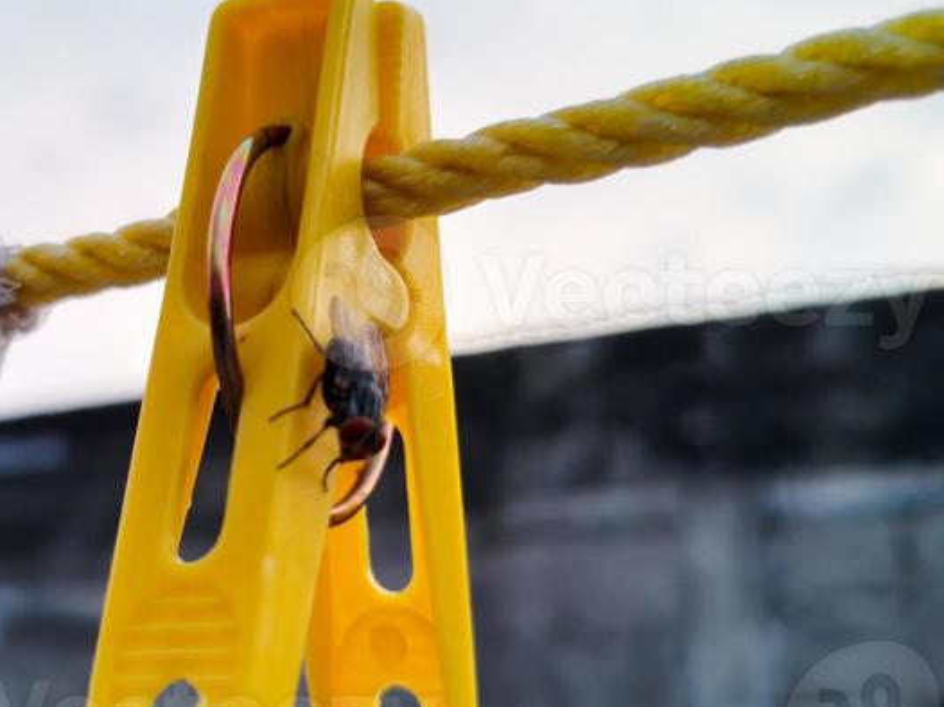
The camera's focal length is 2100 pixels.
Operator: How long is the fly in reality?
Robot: 1.1cm end to end.
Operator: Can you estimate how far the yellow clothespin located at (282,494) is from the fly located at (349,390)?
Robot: Best guess: 0.8cm.
